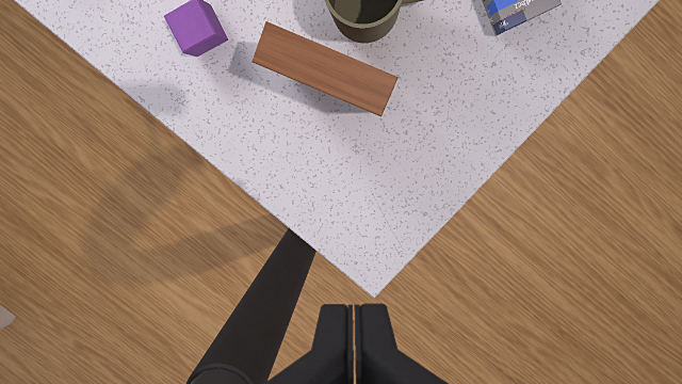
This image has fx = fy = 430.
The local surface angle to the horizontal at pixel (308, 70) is 0°.
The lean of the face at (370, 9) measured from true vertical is 90°.
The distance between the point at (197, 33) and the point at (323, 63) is 16.7 cm.
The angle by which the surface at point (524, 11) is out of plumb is 90°.
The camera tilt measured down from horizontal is 78°.
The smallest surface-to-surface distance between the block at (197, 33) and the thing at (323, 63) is 6.8 cm.
